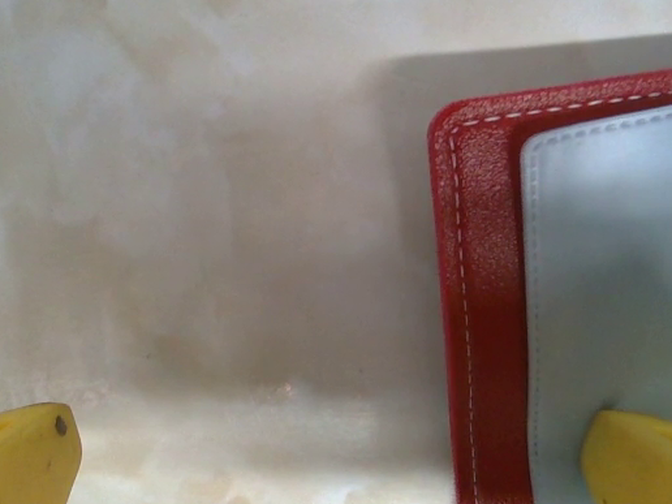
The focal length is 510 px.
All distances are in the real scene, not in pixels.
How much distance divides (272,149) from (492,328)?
5.0 centimetres

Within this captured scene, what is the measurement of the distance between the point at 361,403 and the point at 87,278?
0.060 m

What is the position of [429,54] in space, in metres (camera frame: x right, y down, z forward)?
(0.015, -0.033, 0.085)

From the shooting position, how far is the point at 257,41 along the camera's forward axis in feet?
0.285

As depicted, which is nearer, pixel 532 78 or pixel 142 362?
pixel 532 78

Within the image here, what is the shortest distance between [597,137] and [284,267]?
5.6 centimetres

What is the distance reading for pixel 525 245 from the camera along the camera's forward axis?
83 mm

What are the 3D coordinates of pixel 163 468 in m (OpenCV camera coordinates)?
(-0.037, 0.047, 0.110)

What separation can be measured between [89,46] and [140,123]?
16mm

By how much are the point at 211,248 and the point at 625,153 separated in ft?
0.235

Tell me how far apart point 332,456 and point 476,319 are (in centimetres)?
4.2

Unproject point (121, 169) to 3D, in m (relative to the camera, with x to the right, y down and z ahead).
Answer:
(-0.040, -0.015, 0.095)

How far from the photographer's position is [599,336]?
0.086 meters

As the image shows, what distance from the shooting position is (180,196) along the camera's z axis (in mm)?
95

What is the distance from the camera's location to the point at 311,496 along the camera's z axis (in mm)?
108

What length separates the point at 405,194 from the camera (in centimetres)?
9.1

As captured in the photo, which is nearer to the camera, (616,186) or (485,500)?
(616,186)

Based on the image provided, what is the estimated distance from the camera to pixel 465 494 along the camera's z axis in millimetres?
101

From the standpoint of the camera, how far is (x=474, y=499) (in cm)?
10.1

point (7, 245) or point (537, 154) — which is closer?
point (537, 154)

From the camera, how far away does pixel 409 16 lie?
0.084 metres
